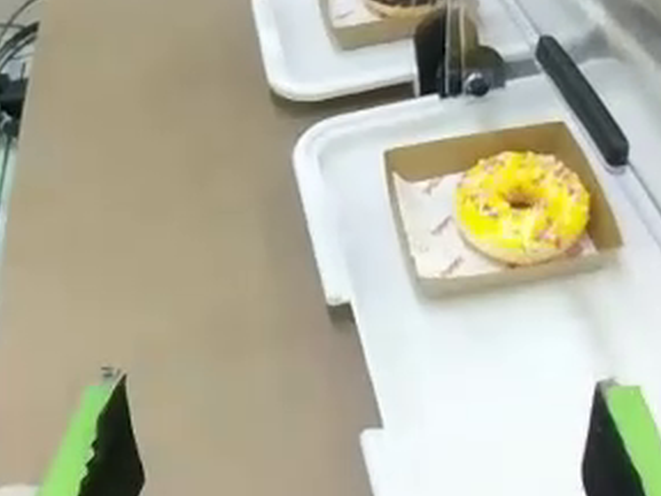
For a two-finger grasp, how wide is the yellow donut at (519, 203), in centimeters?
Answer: Somewhere near 9.2 cm.
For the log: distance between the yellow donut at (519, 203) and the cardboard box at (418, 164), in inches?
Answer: 3.4 in or so.
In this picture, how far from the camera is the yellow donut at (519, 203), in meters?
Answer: It's roughly 0.574 m from the lens.
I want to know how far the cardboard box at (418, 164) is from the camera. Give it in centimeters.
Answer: 62.2 cm.
